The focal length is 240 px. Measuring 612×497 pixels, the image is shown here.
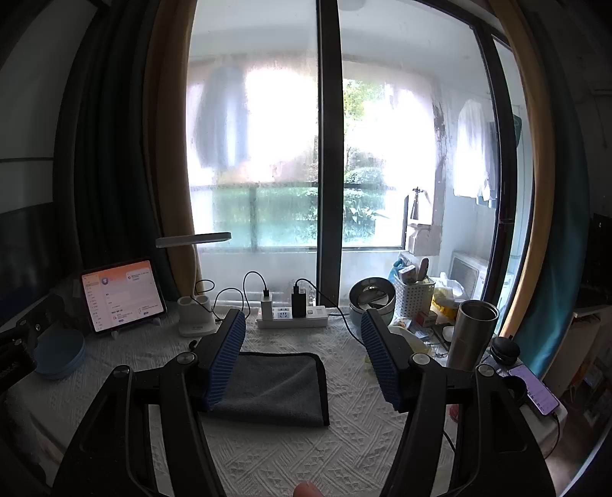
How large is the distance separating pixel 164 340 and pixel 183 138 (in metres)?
0.531

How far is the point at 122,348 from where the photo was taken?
423mm

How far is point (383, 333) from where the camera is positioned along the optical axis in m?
0.092

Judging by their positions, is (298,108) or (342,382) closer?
(342,382)

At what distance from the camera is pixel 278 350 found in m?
0.514

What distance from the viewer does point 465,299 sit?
1.753ft

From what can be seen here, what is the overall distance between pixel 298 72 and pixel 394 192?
1.779ft

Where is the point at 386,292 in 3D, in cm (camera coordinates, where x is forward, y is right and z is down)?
(57.5, 21.4, 10.8)

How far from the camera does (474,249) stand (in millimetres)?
893

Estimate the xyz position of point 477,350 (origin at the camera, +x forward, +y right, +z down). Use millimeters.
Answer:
(330, 334, 192)

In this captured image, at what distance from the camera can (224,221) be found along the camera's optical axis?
75.0cm

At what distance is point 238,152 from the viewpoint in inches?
27.34

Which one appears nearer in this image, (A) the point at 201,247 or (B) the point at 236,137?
(B) the point at 236,137

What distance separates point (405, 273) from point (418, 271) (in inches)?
2.12

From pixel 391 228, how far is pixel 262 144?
0.525 m

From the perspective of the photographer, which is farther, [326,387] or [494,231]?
[494,231]

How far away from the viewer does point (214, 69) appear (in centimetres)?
59.6

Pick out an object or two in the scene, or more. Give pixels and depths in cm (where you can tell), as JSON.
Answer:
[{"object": "steel tumbler", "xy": [472, 333], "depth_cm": 33.2}, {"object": "phone", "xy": [536, 394]}, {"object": "power strip", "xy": [291, 322], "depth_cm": 60.7}, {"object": "blue dish", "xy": [57, 356]}]
